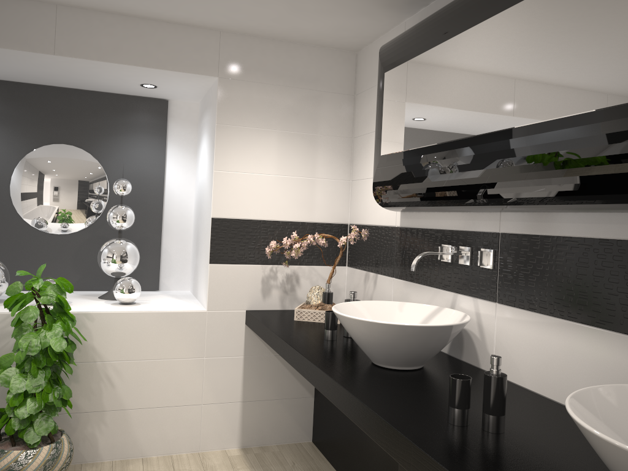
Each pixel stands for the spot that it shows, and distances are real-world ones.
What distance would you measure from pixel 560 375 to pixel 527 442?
1.43 feet

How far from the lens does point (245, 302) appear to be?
3.33 m

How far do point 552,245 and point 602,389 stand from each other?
0.70 m

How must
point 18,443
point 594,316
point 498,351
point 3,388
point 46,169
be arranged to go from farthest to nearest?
point 46,169 → point 3,388 → point 18,443 → point 498,351 → point 594,316

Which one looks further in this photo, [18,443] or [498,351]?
[18,443]

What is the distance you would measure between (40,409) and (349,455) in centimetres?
158

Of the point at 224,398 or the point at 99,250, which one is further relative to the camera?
the point at 99,250

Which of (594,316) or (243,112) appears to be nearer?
(594,316)

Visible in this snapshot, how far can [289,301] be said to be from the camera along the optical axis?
3421 millimetres

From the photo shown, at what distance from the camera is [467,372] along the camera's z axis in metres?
2.14

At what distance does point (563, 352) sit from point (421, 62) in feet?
4.08

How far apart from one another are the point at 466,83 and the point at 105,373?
246cm

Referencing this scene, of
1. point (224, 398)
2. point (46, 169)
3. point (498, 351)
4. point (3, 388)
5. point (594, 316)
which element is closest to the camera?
point (594, 316)

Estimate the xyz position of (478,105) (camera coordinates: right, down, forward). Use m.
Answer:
(0.57, -0.39, 1.88)

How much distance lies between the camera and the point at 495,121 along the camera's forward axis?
70.4 inches

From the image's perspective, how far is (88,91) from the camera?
3.80 meters

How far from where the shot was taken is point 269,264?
3374 millimetres

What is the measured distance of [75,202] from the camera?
371cm

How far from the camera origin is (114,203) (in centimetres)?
384

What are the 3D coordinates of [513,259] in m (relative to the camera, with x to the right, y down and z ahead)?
(0.75, 0.16, 2.06)

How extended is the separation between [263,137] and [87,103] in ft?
4.46

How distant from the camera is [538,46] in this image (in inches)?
63.8

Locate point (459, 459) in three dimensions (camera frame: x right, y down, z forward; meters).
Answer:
(0.36, 0.60, 1.34)
